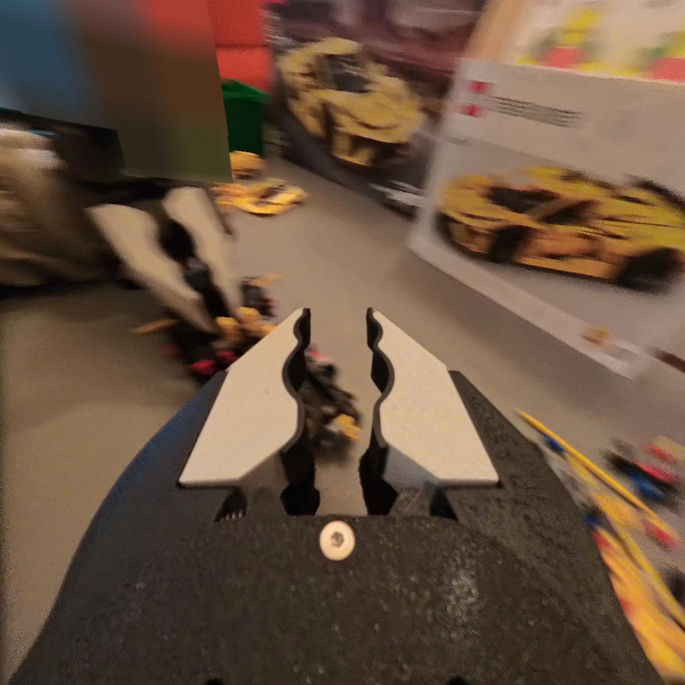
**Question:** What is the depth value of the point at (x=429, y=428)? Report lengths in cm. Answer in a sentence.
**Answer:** It's about 7.4 cm away.

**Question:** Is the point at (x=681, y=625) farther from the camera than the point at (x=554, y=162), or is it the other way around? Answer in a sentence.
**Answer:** My answer is the point at (x=554, y=162).

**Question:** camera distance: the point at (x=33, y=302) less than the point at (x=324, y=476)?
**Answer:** No

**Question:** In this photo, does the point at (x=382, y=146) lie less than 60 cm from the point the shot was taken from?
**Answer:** Yes

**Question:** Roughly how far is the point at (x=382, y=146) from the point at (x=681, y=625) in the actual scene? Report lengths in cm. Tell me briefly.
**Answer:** Somewhere around 55.3 cm.

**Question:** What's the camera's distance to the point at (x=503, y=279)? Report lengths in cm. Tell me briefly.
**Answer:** Somewhere near 32.0 cm.

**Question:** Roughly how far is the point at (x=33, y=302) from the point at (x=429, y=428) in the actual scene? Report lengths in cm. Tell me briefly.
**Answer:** About 38.9 cm, straight-line.

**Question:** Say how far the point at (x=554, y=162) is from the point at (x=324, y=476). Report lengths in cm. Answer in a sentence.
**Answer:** It's about 32.1 cm.

